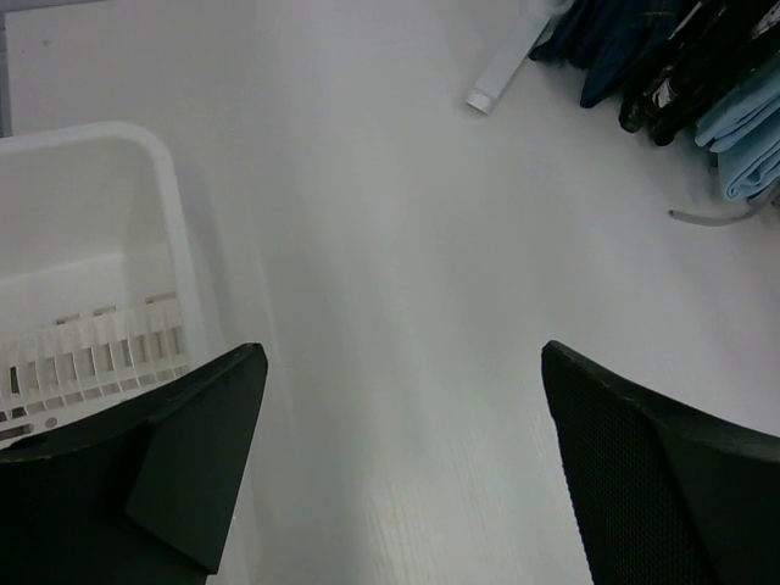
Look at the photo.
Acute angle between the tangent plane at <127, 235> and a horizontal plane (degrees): 82
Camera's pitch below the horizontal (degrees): 74
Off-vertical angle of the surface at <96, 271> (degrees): 86
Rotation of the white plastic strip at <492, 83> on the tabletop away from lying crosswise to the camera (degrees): 58
